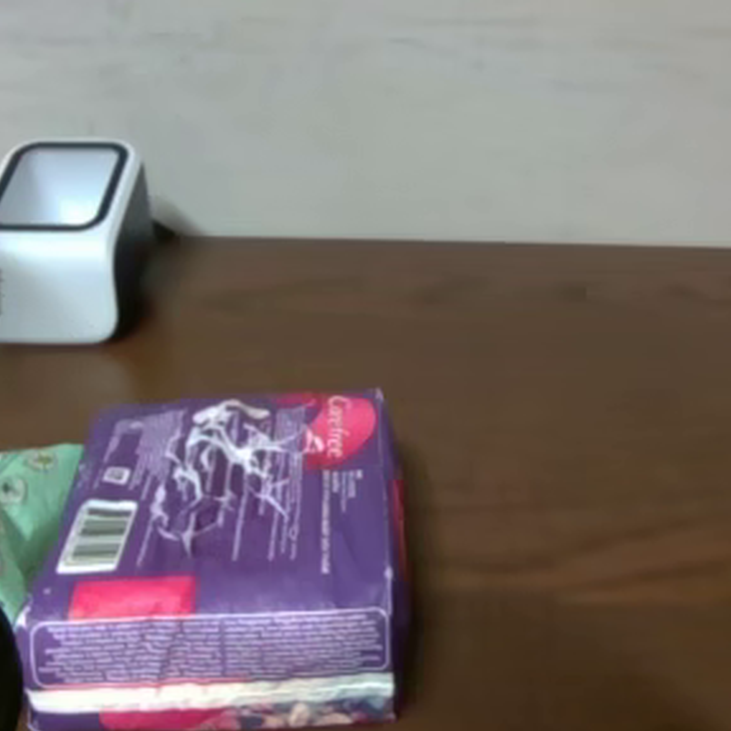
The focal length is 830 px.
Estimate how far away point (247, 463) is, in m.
0.29
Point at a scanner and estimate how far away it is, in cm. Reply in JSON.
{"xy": [59, 211], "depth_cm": 47.2}
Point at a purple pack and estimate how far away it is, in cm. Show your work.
Location: (222, 557)
Edges: (36, 574), (403, 554)
Size in the image = √((403 - 36)² + (574 - 554)²) = 368 px
Actual size ≈ 11.3 cm
Depth = focal length × actual size / size in the image = 830 × 11.3 / 368 = 25.5 cm
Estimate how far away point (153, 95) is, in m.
0.56
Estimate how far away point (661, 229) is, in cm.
59.6
